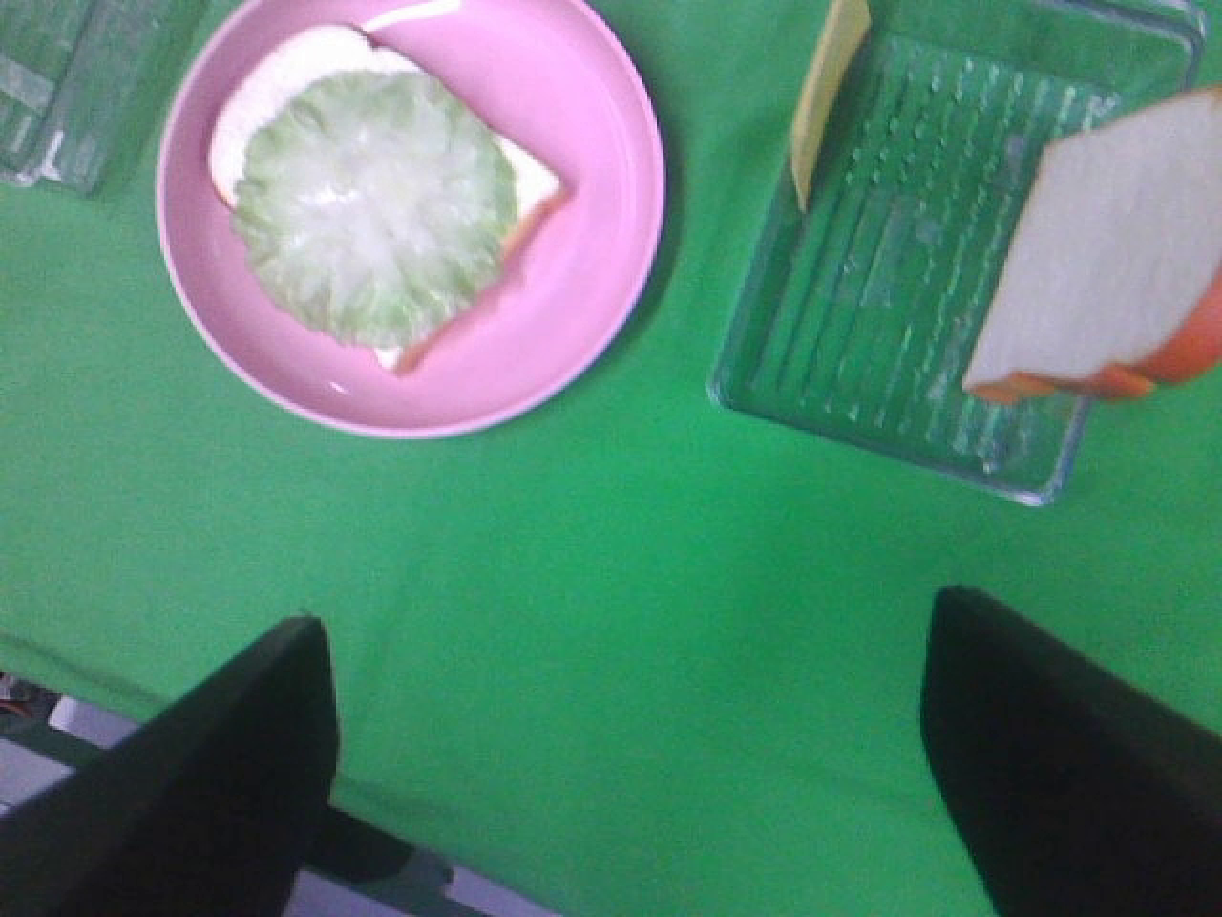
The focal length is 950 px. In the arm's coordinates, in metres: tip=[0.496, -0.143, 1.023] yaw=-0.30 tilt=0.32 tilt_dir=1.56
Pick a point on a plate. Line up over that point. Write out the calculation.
Plate: at (541, 67)
Going straight down, the gripper lands at: (657, 458)
Error right in the image ~ -0.052 m
Error up in the image ~ 0.167 m
Image right, in the arm's axes = (cos(yaw), sin(yaw)) = (cos(-0.30), sin(-0.30)) = (0.955, -0.296)
Image up, in the arm's axes = (-sin(yaw), cos(yaw)) = (0.296, 0.955)
Move = error right * image right + error up * image up = -0.052 * (0.955, -0.296) + 0.167 * (0.296, 0.955) = (0.000, 0.175) m
Target = tip + move = (0.496, -0.143) + (0.000, 0.175) = (0.496, 0.032) m
Distance to move = sqrt(0.000**2 + 0.175**2) = 0.175 m
Lined up already (within 0.02 m)? 0.175 >= 0.02, so no
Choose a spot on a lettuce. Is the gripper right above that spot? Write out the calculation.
Lettuce: at (375, 214)
Going straight down, the gripper lands at: (657, 458)
Error right in the image ~ -0.116 m
Error up in the image ~ 0.100 m
Image right, in the arm's axes = (cos(yaw), sin(yaw)) = (cos(-0.30), sin(-0.30)) = (0.955, -0.296)
Image up, in the arm's axes = (-sin(yaw), cos(yaw)) = (0.296, 0.955)
Move = error right * image right + error up * image up = -0.116 * (0.955, -0.296) + 0.100 * (0.296, 0.955) = (-0.081, 0.130) m
Target = tip + move = (0.496, -0.143) + (-0.081, 0.130) = (0.415, -0.013) m
Distance to move = sqrt((-0.081)**2 + 0.130**2) = 0.153 m
Lined up (within 0.02 m)? 0.153 >= 0.02, so no
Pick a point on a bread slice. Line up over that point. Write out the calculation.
Bread slice: at (1104, 310)
Going straight down, the gripper lands at: (657, 458)
Error right in the image ~ 0.144 m
Error up in the image ~ 0.058 m
Image right, in the arm's axes = (cos(yaw), sin(yaw)) = (cos(-0.30), sin(-0.30)) = (0.955, -0.296)
Image up, in the arm's axes = (-sin(yaw), cos(yaw)) = (0.296, 0.955)
Move = error right * image right + error up * image up = 0.144 * (0.955, -0.296) + 0.058 * (0.296, 0.955) = (0.155, 0.013) m
Target = tip + move = (0.496, -0.143) + (0.155, 0.013) = (0.651, -0.130) m
Distance to move = sqrt(0.155**2 + 0.013**2) = 0.156 m
Lined up already (within 0.02 m)? 0.156 >= 0.02, so no
